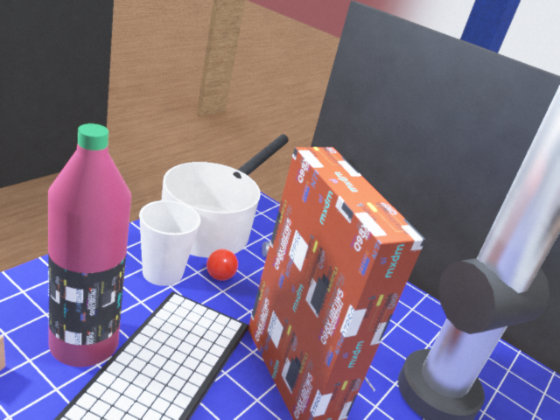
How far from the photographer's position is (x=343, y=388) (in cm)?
63.4

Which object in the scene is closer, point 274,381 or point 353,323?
point 353,323

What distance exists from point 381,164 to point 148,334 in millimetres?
740

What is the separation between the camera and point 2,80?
77.56 inches

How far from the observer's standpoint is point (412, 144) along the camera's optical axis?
1.217 m

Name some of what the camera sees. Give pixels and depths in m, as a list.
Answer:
- keyboard (161, 366): 0.697 m
- pot (219, 196): 1.054 m
- ball (222, 264): 0.859 m
- bottle (87, 252): 0.595 m

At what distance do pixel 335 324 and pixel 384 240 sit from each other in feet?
0.413

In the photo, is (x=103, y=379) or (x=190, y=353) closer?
(x=103, y=379)

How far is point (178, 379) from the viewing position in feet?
2.247

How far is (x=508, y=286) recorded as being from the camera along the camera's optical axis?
0.634 m

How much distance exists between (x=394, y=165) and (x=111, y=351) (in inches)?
31.06

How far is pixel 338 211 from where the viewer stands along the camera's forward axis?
0.574 m

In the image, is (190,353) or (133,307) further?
(133,307)

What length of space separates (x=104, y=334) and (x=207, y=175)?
425 millimetres

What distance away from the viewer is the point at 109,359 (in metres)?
0.693

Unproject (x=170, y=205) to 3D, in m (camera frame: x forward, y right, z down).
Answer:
(0.855, -0.173, -0.008)

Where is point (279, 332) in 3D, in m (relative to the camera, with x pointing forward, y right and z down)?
(0.714, -0.001, 0.162)

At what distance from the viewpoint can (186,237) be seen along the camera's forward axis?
2.626 feet
